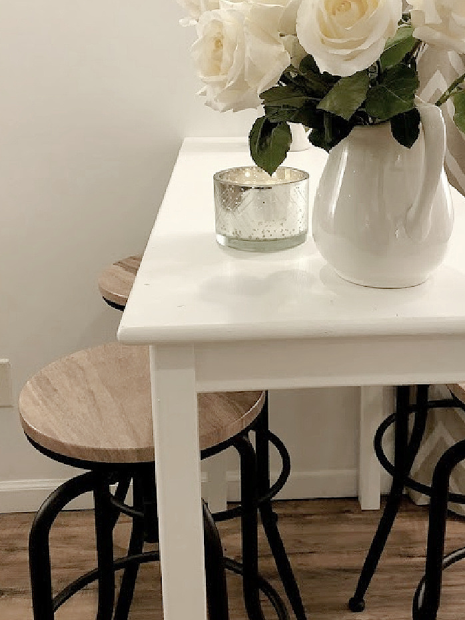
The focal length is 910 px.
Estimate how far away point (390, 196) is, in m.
1.13
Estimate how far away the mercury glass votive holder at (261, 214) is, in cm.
129.6
